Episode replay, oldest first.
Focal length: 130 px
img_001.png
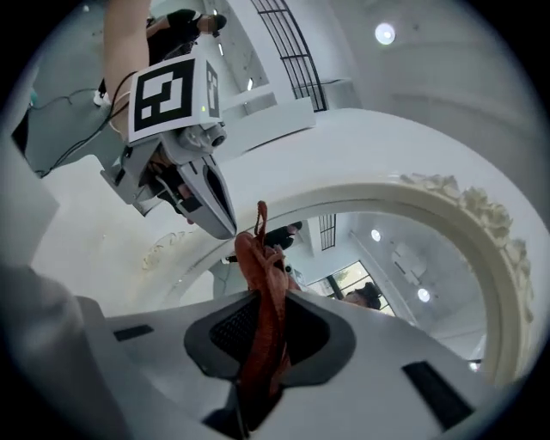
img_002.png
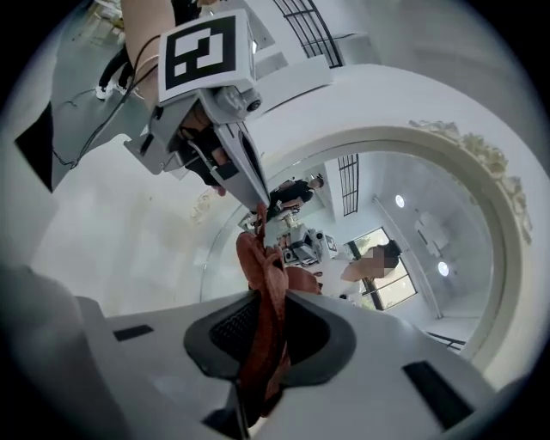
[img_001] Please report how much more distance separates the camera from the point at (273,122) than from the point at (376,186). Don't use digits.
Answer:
Sixty-seven centimetres
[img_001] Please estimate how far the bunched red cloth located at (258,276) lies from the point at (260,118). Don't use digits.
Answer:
One hundred ten centimetres
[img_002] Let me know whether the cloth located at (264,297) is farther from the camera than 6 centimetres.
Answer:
Yep
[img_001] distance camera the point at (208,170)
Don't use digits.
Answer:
Fourteen centimetres
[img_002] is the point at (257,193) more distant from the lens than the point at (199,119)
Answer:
Yep
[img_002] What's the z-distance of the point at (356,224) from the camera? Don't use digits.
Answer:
Five hundred ninety centimetres
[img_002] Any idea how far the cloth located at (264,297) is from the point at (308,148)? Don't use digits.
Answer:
Thirty centimetres
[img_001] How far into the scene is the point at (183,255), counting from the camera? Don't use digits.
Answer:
Twenty-two centimetres
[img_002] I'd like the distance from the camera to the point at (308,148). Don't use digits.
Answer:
Twenty-six centimetres
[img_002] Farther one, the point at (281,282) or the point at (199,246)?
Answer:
The point at (199,246)
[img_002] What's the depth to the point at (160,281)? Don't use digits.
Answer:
Twenty-three centimetres
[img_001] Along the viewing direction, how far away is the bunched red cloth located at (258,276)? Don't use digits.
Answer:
Eleven centimetres
